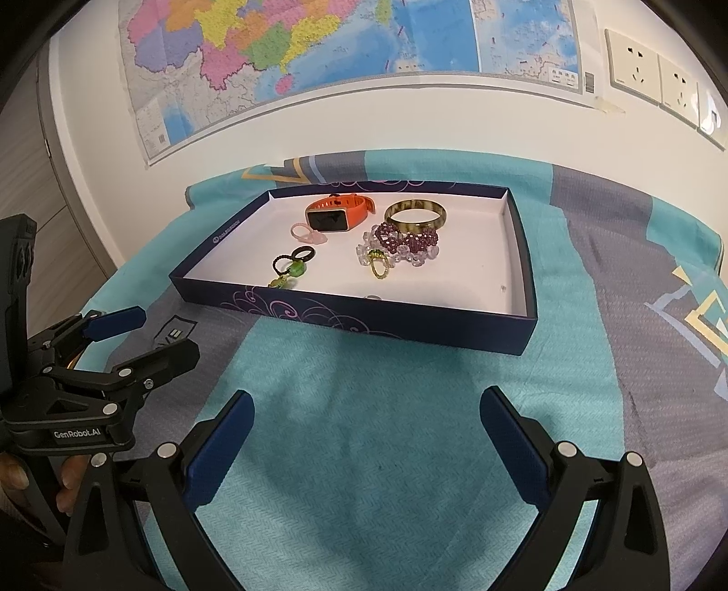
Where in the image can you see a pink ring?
(305,233)

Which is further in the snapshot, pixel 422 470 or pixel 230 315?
pixel 230 315

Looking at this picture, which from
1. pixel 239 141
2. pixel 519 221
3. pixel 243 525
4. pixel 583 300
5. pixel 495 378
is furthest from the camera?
pixel 239 141

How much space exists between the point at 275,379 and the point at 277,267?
120 millimetres

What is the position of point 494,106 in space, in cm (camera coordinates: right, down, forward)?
(15.9, -25.6, 24.5)

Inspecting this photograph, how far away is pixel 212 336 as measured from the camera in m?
0.197

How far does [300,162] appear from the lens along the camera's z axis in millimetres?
381

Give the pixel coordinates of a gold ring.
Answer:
[378, 269]

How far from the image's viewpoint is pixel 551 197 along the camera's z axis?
0.904ft

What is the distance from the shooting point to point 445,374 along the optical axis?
0.479 ft

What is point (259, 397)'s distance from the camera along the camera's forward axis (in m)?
0.154

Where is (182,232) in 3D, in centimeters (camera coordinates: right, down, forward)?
(-31.5, -14.0, 39.1)

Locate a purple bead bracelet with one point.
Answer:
[410,239]

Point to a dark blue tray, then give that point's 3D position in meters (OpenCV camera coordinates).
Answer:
(364, 316), at (0.000, 0.001, 0.162)

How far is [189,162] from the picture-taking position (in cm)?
46.1

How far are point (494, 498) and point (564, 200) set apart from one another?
34.9 centimetres

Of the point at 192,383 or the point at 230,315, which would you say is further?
the point at 230,315

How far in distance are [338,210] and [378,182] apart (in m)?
0.069

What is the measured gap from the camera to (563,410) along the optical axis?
11.4cm

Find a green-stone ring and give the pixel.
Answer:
[297,269]

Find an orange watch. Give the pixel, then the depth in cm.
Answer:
(337, 216), 25.7 cm

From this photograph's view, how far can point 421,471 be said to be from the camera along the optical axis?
112 mm
